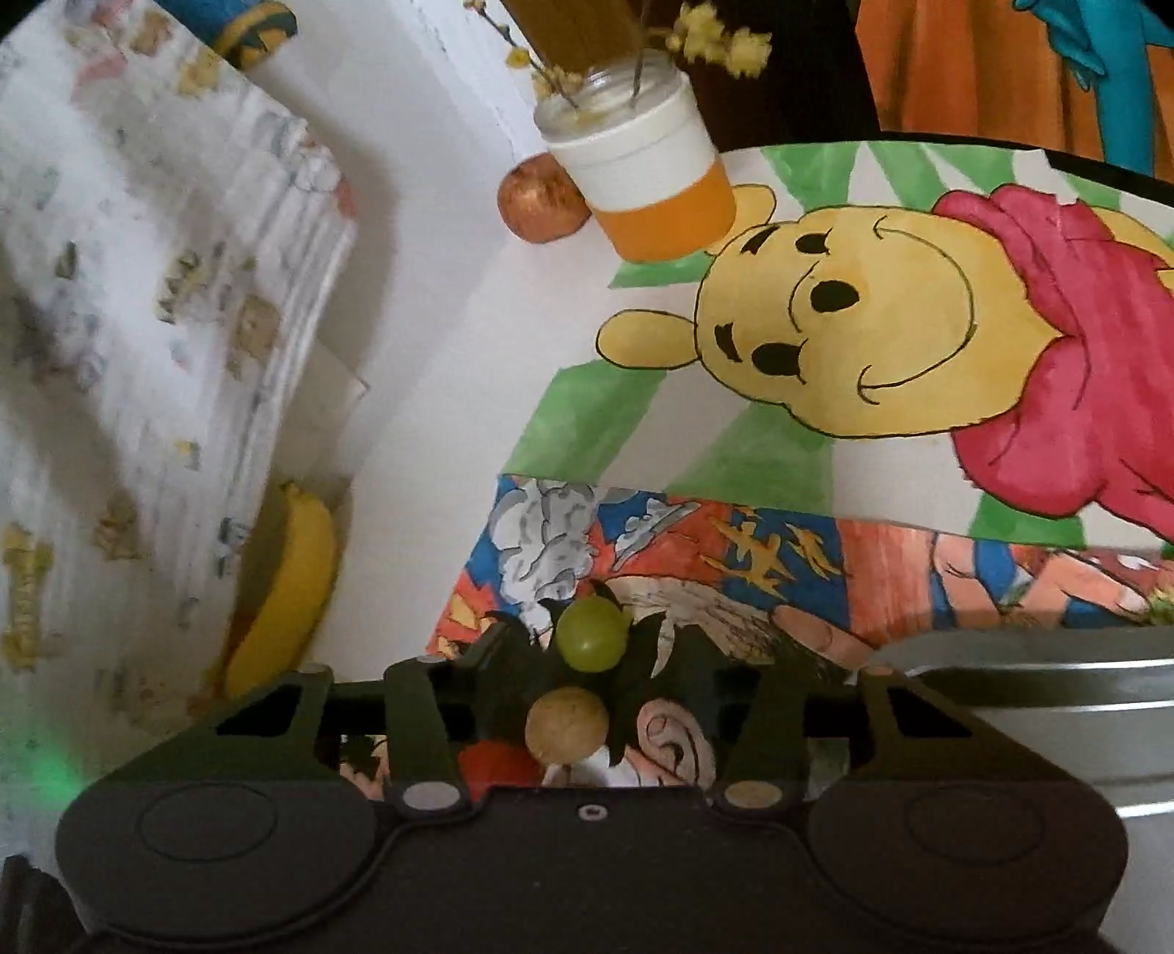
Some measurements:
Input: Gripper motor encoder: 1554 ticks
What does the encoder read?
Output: 1554 ticks
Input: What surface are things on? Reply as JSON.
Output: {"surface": "white surface partly covered with colourful cartoon drawings"}
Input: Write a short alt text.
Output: A black gripper reaches over colourful cartoon drawings, with a small round green item between its jaws.
Input: What's the range from the camera to the object located at 147,308? Answer in a sentence.
Output: That's 18.0 centimeters.
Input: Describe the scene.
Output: A black gripper is at the bottom of the view, with a round green item and a round tan item near its jaws. Beyond it are a cartoon drawing of a yellow bear in a pink top and a white and orange jar holding yellow-flowered stems, with a round reddish item beside it. A banana lies on the left next to a white patterned object, and a metal tray is on the right.
Input: From the camera, how far is the grape located at 591,635? Tell me briefly.
Output: 18.2 centimeters, roughly.
